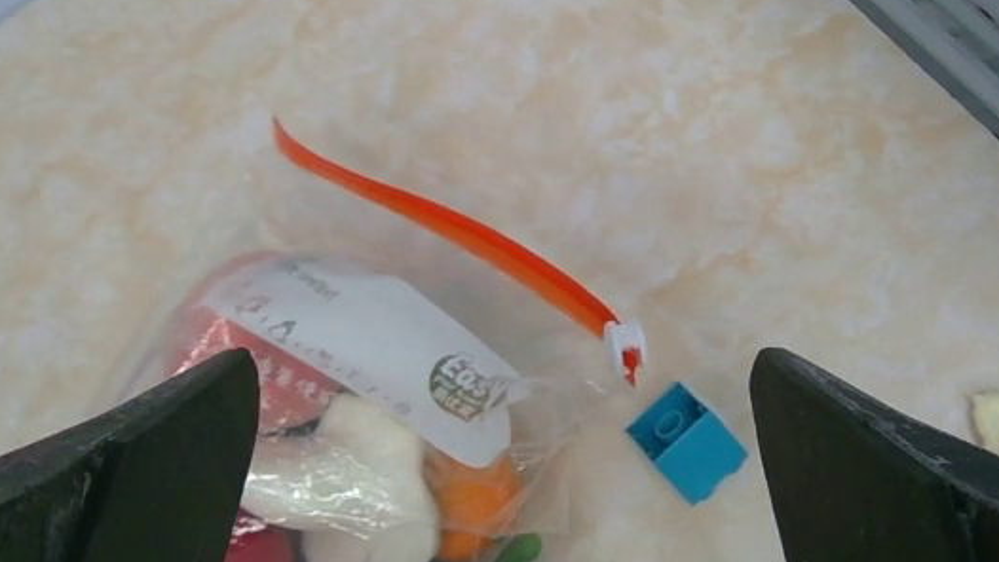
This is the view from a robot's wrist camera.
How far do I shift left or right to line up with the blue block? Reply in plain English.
My estimate is 6.6 cm to the right.
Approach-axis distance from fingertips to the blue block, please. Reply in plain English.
Approximately 7.8 cm.
